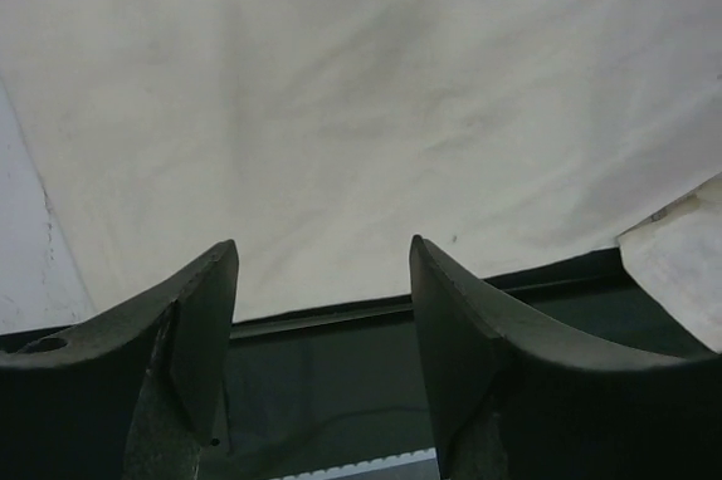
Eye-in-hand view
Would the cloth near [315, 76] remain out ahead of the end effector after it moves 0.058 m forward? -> Yes.
